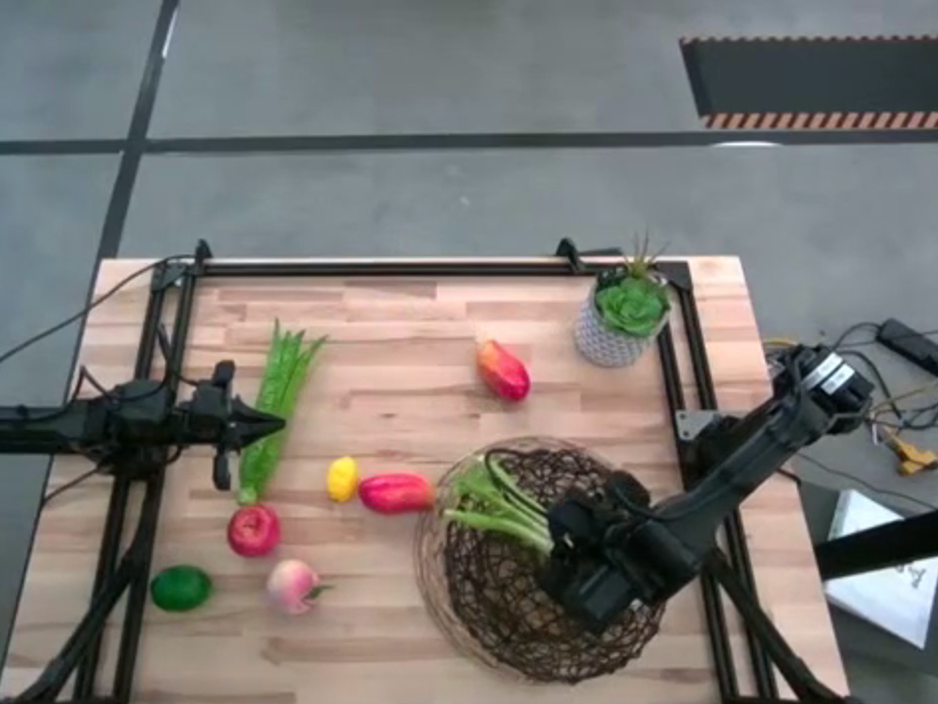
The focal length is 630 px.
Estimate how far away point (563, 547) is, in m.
0.806
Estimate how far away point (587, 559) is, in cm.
78.5
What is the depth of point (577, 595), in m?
0.676
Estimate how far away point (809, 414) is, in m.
0.626
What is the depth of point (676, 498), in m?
0.637
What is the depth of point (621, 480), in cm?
81.4
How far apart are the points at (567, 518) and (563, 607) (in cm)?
11.0
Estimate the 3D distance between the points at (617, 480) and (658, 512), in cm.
18.2
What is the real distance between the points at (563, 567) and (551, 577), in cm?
1.9
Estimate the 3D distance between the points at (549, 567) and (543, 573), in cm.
1.0
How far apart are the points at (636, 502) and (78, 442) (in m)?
0.744
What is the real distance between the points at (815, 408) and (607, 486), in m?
0.267
